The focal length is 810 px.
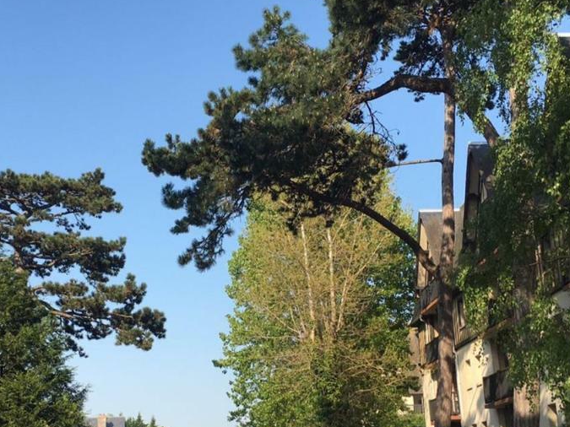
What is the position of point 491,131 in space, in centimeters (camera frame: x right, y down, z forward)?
(401, -158, 1623)

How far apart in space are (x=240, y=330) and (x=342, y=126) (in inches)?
831

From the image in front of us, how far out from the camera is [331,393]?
29.2 m

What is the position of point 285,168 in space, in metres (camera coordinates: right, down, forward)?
(-0.01, -1.05, 19.14)

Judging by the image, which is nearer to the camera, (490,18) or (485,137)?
(490,18)

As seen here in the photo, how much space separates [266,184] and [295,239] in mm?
13702

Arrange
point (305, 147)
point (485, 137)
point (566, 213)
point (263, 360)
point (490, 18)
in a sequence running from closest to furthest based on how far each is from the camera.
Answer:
point (566, 213) < point (490, 18) < point (485, 137) < point (305, 147) < point (263, 360)

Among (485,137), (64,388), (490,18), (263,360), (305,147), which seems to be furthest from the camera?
(263,360)

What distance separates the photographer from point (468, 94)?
1243cm

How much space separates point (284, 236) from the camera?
33.5 meters

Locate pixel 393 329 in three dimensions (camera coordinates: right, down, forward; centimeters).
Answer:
(562, 607, 4217)

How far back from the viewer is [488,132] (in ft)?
53.0

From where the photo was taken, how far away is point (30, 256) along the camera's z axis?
3717 cm

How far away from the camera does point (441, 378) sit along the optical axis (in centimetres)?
2340

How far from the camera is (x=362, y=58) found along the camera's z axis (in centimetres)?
1940

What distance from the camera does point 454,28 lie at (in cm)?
1987

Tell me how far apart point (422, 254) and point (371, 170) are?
137 inches

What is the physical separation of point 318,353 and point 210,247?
426 inches

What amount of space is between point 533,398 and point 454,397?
82.3ft

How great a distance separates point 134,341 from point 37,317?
986 centimetres

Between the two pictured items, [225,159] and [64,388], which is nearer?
[225,159]

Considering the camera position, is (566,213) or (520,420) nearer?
(566,213)

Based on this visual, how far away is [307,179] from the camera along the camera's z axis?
21.0 meters
